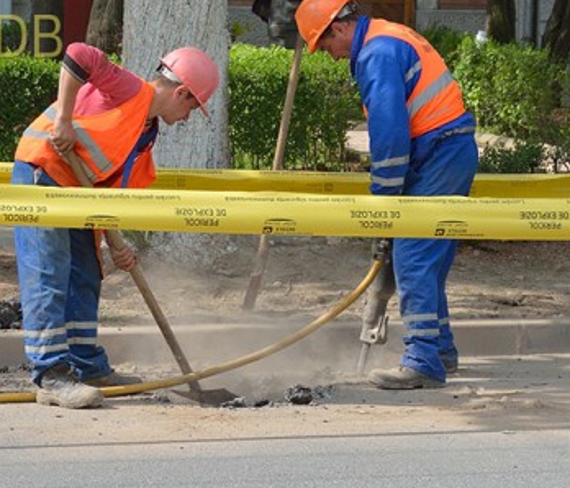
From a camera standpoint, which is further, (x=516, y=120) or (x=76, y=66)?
(x=516, y=120)

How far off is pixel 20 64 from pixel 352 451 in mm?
6260

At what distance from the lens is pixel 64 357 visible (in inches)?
292

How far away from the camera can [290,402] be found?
7.57m

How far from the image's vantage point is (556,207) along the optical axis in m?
7.17

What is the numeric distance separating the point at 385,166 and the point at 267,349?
37.2 inches

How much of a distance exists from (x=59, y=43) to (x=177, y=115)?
9.00 meters

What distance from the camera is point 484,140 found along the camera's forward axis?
16.1m

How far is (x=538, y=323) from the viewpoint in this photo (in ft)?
28.9

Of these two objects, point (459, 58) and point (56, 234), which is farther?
point (459, 58)

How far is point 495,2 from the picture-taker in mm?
18640

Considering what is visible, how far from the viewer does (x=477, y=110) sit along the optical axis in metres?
17.0

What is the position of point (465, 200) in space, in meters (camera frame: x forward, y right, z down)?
(7.28, 0.75, -0.18)

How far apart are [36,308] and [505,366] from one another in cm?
242

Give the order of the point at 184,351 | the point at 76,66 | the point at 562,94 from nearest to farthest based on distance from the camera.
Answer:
the point at 76,66 < the point at 184,351 < the point at 562,94

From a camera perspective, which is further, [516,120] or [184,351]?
[516,120]

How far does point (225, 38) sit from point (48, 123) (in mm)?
3127

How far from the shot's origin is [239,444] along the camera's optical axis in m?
6.75

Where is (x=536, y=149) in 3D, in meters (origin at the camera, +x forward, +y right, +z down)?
(11.84, 1.70, -0.64)

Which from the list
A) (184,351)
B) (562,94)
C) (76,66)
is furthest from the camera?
(562,94)

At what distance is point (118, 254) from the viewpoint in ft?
23.8

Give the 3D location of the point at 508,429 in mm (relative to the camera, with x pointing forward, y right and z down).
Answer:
(7084, 899, 747)

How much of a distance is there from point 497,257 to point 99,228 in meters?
4.09
